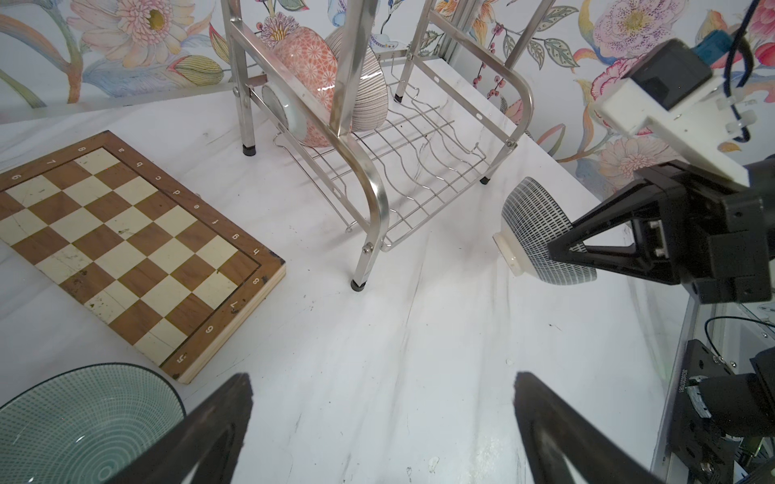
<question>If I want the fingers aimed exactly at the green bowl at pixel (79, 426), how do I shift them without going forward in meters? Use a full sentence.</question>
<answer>Lining up the fingers on the green bowl at pixel (79, 426) means moving them 0.202 m left and 0.101 m down.</answer>
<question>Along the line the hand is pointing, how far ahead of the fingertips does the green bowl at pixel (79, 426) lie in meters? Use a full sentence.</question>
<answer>Only counting the approach direction, the green bowl at pixel (79, 426) is forward of the fingertip plane by 0.050 m.</answer>
